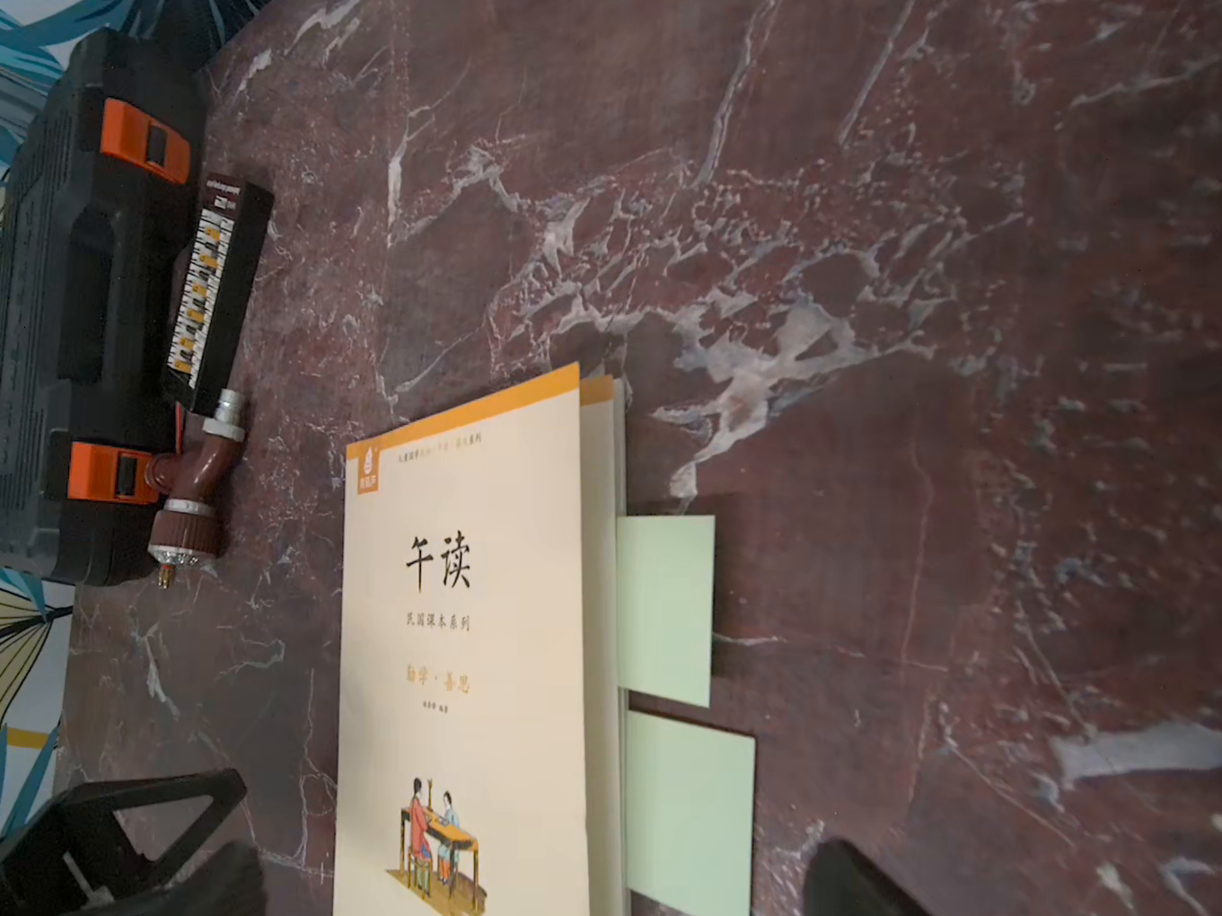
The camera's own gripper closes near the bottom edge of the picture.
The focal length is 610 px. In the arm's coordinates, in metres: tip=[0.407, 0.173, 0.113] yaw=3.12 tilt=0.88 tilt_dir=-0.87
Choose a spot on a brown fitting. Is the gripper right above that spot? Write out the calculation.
Brown fitting: pixel (197, 480)
Where the gripper would land: (755, 762)
Error right in the image: about -0.335 m
Error up in the image: about 0.117 m
Image right, in the arm's axes = (cos(yaw), sin(yaw)) = (cos(3.12), sin(3.12)) = (-1.000, 0.022)
Image up, in the arm's axes = (-sin(yaw), cos(yaw)) = (-0.022, -1.000)
Move = error right * image right + error up * image up = -0.335 * (-1.000, 0.022) + 0.117 * (-0.022, -1.000) = (0.332, -0.124) m
Goal = tip + move = (0.407, 0.173) + (0.332, -0.124) = (0.739, 0.049) m
Distance to move = sqrt(0.332^2 + (-0.124)^2) = 0.354 m
Lined up (within 0.02 m)? 0.354 >= 0.02, so no
